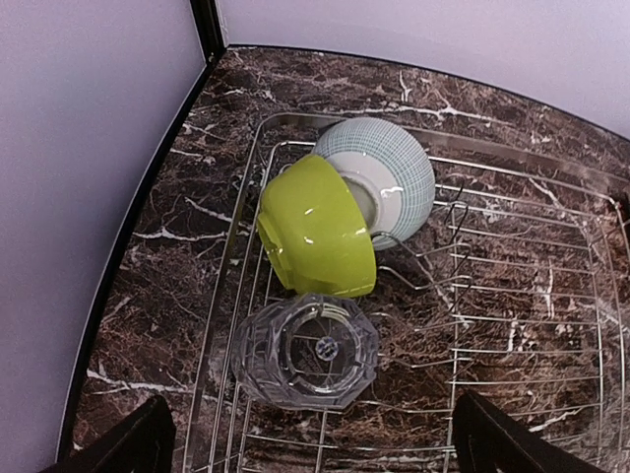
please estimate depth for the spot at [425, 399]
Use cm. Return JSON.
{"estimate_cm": 27.1}

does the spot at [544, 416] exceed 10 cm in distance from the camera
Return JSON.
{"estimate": true}

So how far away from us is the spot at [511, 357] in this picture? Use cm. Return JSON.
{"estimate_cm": 28.3}

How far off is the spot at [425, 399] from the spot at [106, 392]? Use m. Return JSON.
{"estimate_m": 0.306}

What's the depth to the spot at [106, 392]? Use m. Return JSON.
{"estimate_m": 0.270}

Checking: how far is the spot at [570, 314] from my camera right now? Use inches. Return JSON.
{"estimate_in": 11.7}

